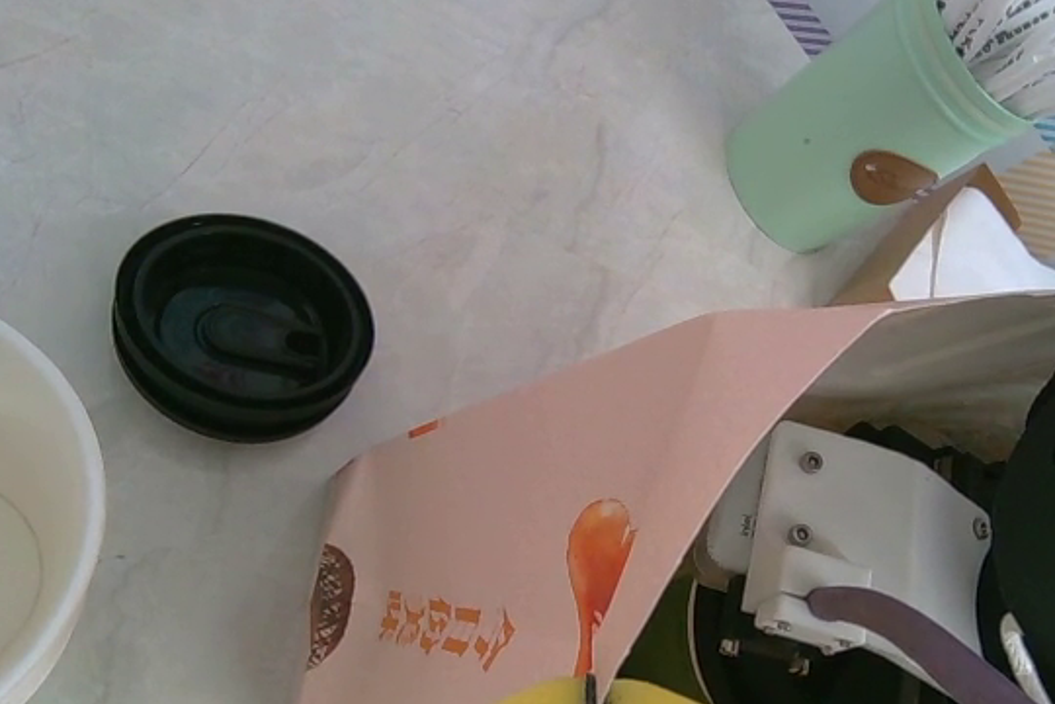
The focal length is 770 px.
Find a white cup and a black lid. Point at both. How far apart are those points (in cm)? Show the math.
White cup: pixel (40, 460), depth ≈ 16.0 cm
Black lid: pixel (243, 331), depth ≈ 29.5 cm
Offset in the image plane ≈ 4.8 cm
Depth offset = 29.5 − 16.0 = 13.5 cm
Straight-line distance = √(offset in the image plane² + depth offset²) = √(4.8² + 13.5²) = 14.3 cm
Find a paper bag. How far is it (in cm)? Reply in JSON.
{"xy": [508, 538], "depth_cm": 15.3}
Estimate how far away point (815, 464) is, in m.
0.18
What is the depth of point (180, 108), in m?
0.33
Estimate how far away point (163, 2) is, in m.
0.33
